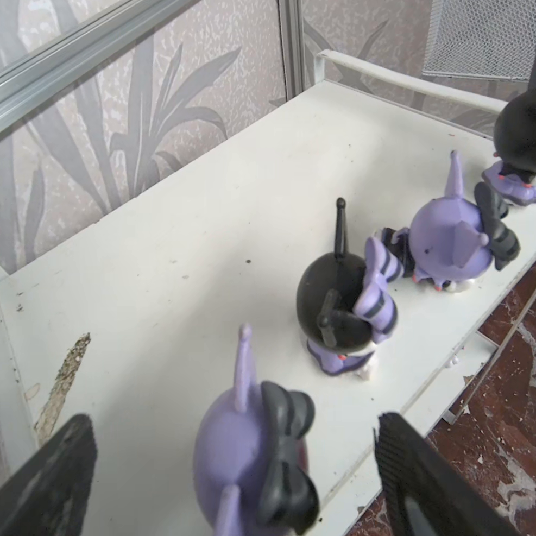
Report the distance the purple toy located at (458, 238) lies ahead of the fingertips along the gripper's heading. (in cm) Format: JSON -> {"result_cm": 6.5}
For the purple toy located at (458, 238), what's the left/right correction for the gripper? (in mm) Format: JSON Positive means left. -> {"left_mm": -90}
